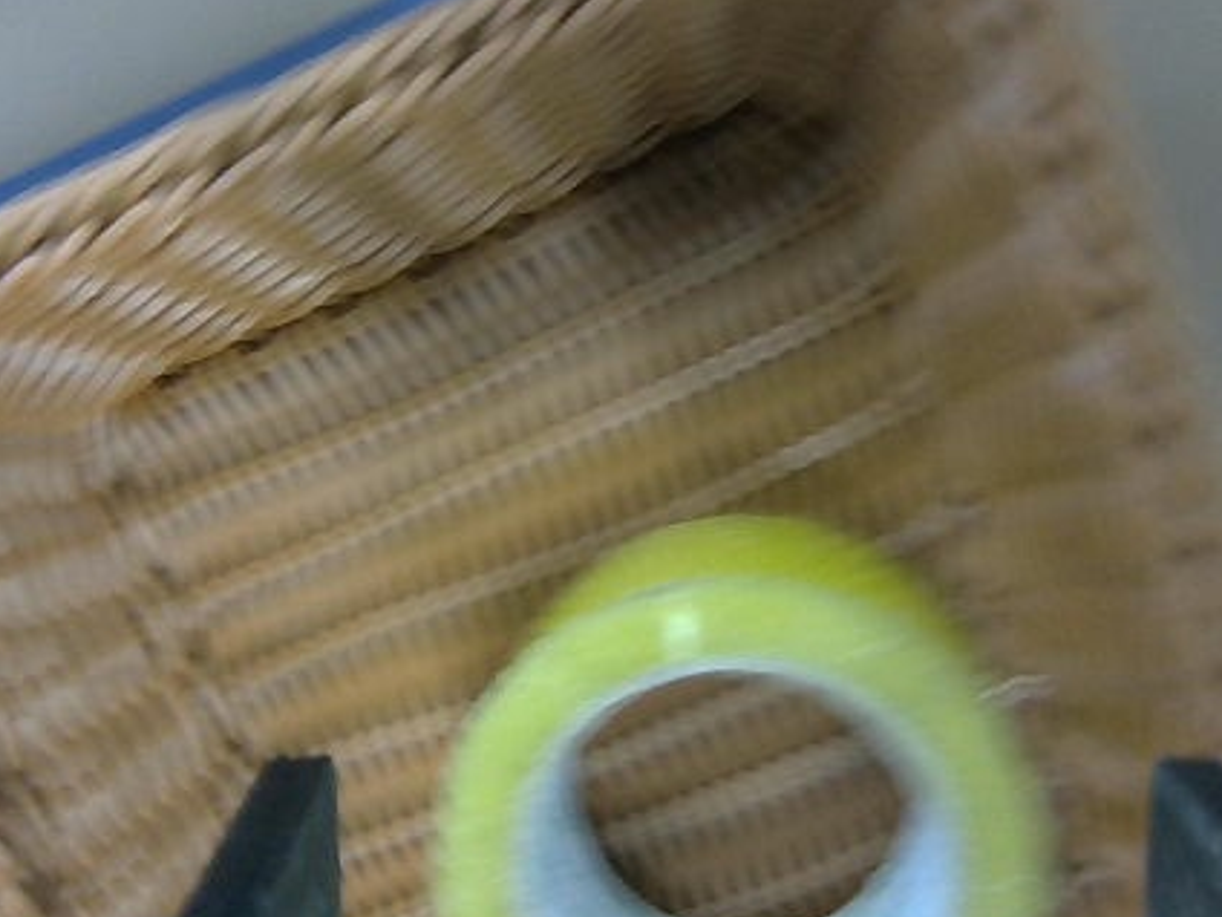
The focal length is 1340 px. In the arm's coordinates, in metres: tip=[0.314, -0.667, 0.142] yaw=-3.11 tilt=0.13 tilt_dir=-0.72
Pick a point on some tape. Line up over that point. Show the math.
Tape: pixel (759, 595)
Where the gripper would land: (747, 614)
Offset right in the picture ≈ 0.002 m
Offset up in the picture ≈ 0.004 m
Picture right, in the arm's axes = (cos(yaw), sin(yaw)) = (cos(-3.11), sin(-3.11)) = (-1.000, -0.032)
Picture up, in the arm's axes = (-sin(yaw), cos(yaw)) = (0.032, -1.000)
Move = offset right · picture right + offset up · picture up = 0.002 · (-1.000, -0.032) + 0.004 · (0.032, -1.000) = (-0.002, -0.004) m
Goal = tip + move = (0.314, -0.667) + (-0.002, -0.004) = (0.312, -0.671) m
Length of the move = √((-0.002)² + (-0.004)²) = 0.004 m
Lined up before moving (within 0.02 m)? 0.004 < 0.02, so yes
